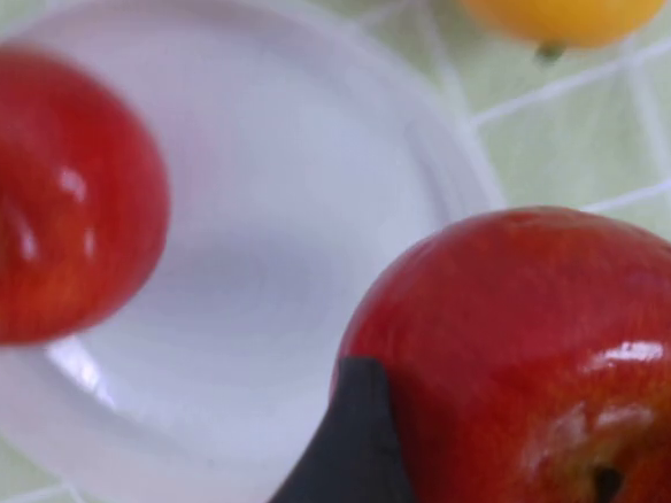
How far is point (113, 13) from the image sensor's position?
197 mm

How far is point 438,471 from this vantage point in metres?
0.092

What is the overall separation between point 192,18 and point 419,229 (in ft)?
0.300

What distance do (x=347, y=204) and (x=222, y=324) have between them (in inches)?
2.43

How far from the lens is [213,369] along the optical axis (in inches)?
9.61

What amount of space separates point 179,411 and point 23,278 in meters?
0.108

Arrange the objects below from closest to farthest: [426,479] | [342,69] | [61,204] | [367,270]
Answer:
[426,479], [61,204], [342,69], [367,270]

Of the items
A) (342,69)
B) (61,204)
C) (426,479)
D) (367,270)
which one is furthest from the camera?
(367,270)

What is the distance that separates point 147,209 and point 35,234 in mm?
31

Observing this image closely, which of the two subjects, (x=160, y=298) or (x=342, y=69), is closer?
(x=342, y=69)

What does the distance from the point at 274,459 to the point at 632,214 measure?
148 millimetres

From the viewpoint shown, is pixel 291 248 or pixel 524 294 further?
pixel 291 248

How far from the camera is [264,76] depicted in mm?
207

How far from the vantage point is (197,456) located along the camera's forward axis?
0.257 meters

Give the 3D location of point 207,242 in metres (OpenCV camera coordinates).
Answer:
(-0.042, -0.003, 0.228)

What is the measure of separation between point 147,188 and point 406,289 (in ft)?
0.317

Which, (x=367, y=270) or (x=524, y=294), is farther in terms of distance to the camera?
(x=367, y=270)

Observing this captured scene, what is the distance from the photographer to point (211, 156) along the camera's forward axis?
0.714 feet

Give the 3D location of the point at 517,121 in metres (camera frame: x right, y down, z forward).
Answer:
(0.053, -0.038, 0.206)

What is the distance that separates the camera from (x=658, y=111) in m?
0.201

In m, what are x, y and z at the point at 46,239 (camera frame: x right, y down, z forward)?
(-0.065, -0.003, 0.156)

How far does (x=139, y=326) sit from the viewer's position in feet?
0.791

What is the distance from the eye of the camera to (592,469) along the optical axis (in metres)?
0.092
